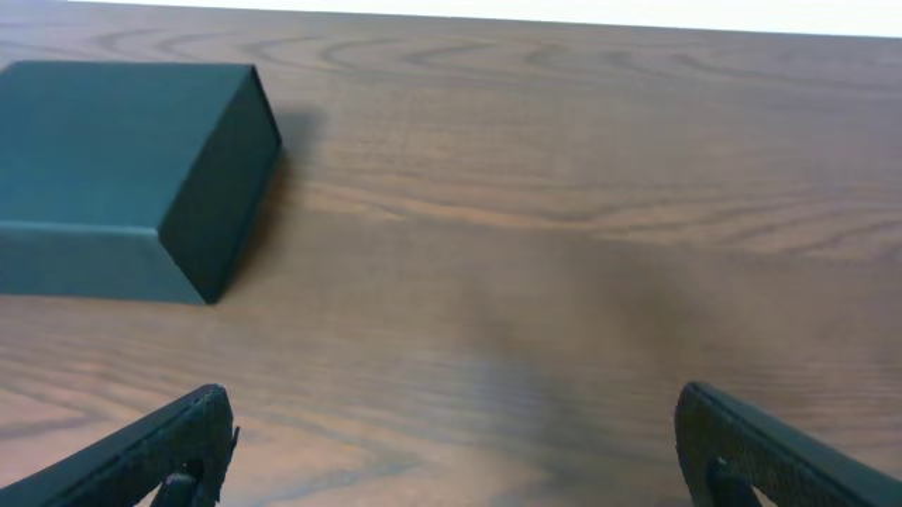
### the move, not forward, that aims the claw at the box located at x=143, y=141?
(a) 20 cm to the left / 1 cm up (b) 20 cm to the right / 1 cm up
a

